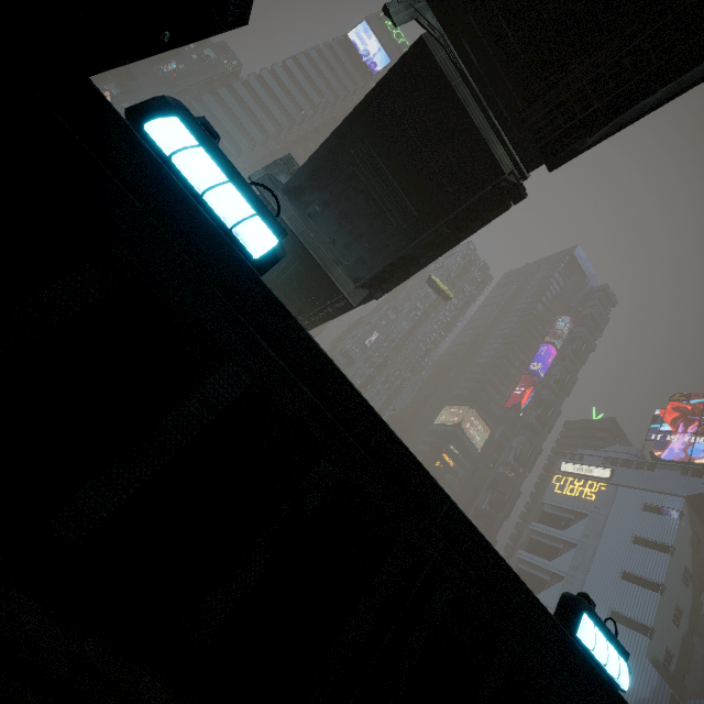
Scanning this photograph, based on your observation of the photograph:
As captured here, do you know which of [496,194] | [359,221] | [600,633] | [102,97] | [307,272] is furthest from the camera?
[307,272]

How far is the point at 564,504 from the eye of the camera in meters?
66.8

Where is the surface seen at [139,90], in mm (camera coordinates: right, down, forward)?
(-32181, -39498, 53219)

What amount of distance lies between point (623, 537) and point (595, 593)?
33.0 feet

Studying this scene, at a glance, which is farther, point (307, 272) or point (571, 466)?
point (571, 466)

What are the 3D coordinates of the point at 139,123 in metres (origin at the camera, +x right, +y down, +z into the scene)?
(-1.40, -1.50, 2.31)

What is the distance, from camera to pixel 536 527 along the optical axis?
220ft

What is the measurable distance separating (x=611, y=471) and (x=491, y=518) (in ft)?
78.2

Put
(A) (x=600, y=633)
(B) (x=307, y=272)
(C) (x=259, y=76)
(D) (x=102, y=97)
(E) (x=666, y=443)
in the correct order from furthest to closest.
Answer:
(E) (x=666, y=443) → (C) (x=259, y=76) → (B) (x=307, y=272) → (A) (x=600, y=633) → (D) (x=102, y=97)

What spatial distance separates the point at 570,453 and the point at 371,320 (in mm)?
50816

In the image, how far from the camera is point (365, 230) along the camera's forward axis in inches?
469

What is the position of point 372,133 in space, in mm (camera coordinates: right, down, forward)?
(605, -6494, 10469)

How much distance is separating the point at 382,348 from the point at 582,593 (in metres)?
66.2

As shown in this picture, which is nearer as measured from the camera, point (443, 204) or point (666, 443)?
point (443, 204)

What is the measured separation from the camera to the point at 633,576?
170 ft

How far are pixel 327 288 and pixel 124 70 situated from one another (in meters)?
66.3

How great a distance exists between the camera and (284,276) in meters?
15.6

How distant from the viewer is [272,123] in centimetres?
5841

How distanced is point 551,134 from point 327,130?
7458 cm

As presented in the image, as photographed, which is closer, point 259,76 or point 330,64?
point 259,76

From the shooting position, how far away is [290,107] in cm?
6028

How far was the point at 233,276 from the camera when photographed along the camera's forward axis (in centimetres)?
247

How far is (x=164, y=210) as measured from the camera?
7.57 feet
